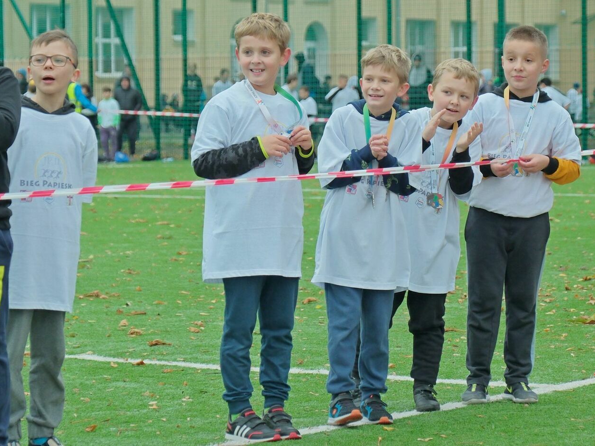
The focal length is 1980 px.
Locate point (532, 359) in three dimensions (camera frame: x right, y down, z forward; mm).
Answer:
(1266, 734, 10663)

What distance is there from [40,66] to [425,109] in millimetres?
2571

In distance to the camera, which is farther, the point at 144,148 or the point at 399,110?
the point at 144,148

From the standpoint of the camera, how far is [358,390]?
10.3 metres

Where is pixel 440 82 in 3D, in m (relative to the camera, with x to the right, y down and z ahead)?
(0.73, -0.72, 10.12)

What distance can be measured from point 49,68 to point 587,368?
4494mm

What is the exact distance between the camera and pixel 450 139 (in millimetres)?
10190

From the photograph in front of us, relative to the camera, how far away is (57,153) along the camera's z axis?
8531mm

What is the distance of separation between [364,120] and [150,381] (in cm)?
254

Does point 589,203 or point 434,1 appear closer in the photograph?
point 589,203

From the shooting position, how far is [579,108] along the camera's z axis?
45348 mm

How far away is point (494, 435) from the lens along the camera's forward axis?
9050 millimetres

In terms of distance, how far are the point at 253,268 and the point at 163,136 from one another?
41.1 metres

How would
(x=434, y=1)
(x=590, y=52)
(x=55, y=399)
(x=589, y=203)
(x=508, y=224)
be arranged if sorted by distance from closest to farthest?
(x=55, y=399)
(x=508, y=224)
(x=589, y=203)
(x=590, y=52)
(x=434, y=1)

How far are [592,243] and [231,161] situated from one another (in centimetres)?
1400

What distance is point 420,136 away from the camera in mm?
9694

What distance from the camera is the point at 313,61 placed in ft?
167

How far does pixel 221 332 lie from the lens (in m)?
14.1

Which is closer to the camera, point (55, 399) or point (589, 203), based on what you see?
point (55, 399)

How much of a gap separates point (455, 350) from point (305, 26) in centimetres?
5344

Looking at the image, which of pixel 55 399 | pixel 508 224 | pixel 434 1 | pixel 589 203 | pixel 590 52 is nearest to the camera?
pixel 55 399

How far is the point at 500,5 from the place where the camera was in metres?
41.8

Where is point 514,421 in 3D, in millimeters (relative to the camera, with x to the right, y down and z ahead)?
(1042, 955, 9515)
